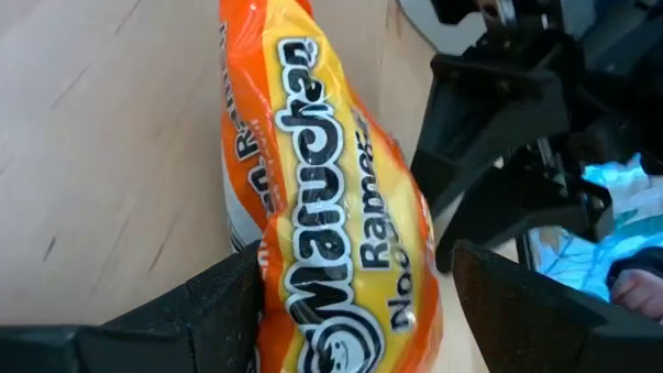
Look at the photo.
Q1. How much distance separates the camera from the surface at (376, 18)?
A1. 242 mm

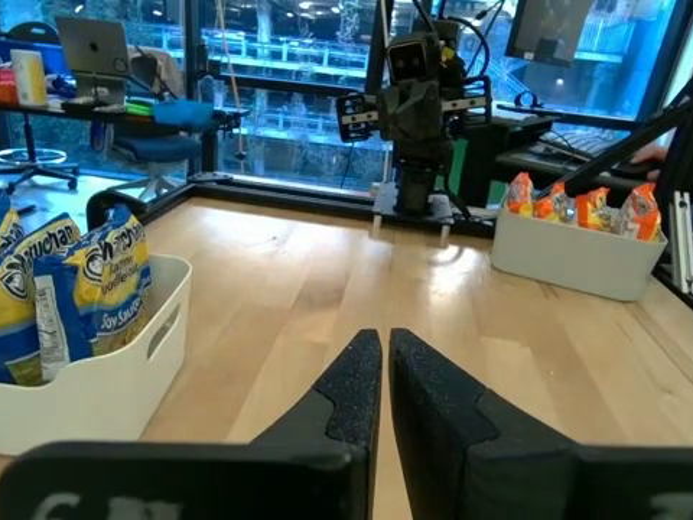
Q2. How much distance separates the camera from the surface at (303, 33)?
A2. 3269 mm

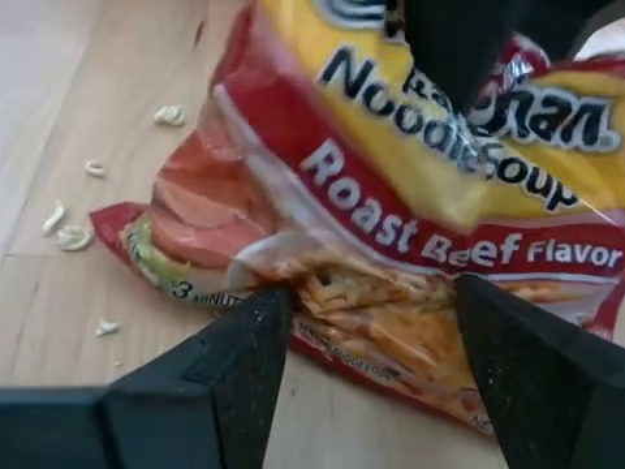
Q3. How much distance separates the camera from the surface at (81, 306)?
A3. 105 mm

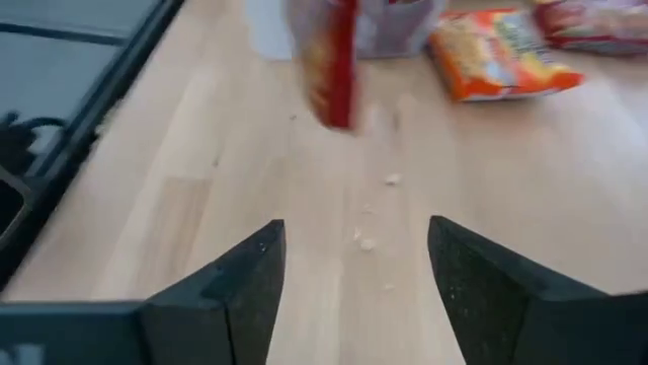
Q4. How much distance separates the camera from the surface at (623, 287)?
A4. 211 mm

